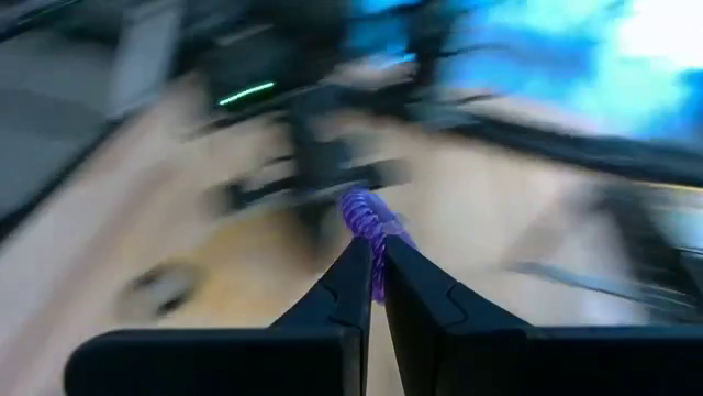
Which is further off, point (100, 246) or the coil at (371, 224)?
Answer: point (100, 246)
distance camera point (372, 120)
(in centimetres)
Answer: 54.4 centimeters
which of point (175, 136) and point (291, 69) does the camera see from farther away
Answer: point (175, 136)
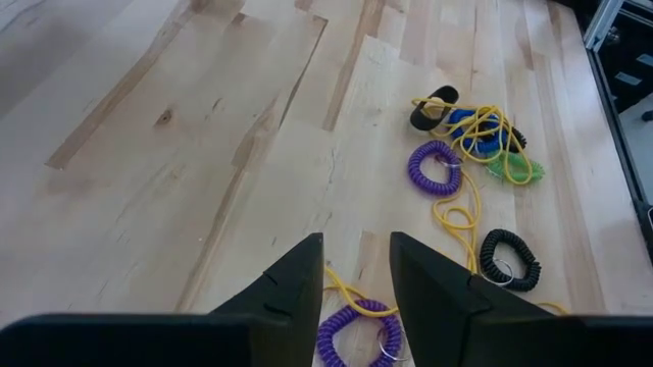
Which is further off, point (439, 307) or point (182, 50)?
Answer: point (182, 50)
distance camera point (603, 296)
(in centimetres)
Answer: 26.3 centimeters
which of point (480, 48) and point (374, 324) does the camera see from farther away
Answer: point (480, 48)
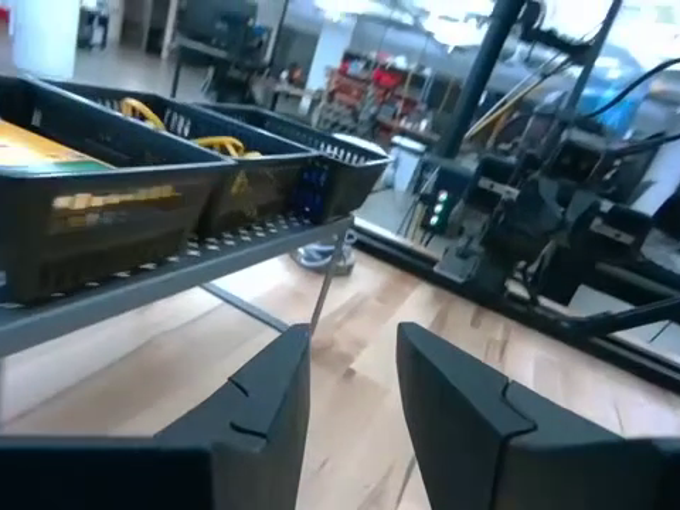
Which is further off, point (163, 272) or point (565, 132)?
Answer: point (565, 132)
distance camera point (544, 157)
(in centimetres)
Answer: 54.0 centimeters
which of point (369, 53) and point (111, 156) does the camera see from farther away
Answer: point (369, 53)
